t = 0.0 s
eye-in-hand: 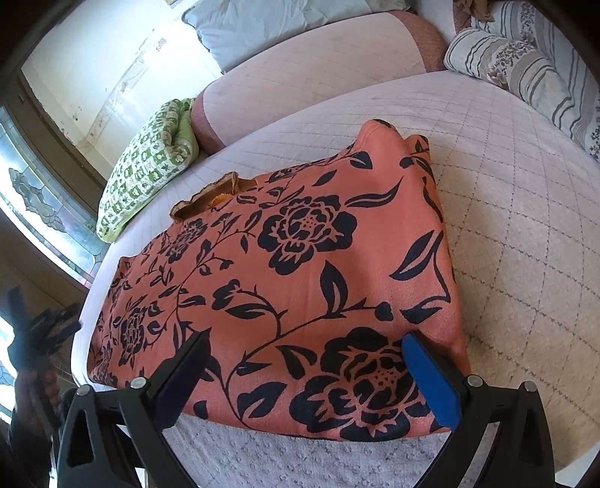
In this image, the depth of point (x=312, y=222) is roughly 17.3 centimetres.
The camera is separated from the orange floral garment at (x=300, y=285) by 14.6 centimetres.
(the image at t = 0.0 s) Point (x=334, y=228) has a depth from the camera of 16.0 centimetres.
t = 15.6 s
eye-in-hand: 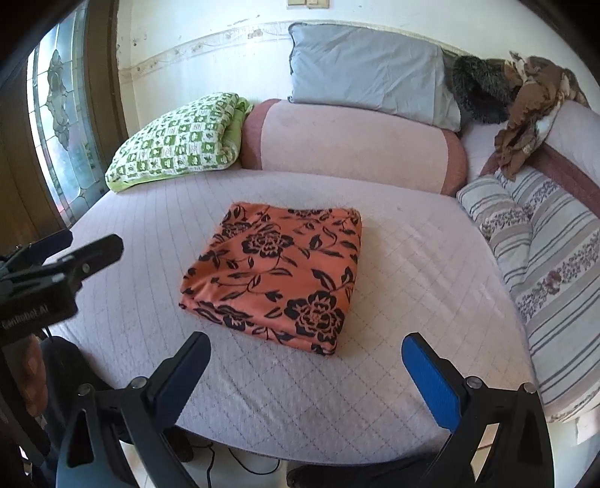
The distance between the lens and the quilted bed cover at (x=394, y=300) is 34.1 centimetres.
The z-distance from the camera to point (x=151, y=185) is 63.5 centimetres.
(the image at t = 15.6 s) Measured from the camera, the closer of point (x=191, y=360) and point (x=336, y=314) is point (x=191, y=360).
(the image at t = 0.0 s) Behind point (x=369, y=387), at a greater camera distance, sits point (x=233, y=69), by 40.4 centimetres.
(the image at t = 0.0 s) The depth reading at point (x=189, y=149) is 57.9 centimetres.
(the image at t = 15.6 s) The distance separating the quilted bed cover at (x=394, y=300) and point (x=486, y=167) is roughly 66.7 centimetres.
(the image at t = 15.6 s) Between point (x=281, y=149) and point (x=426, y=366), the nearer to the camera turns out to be point (x=426, y=366).
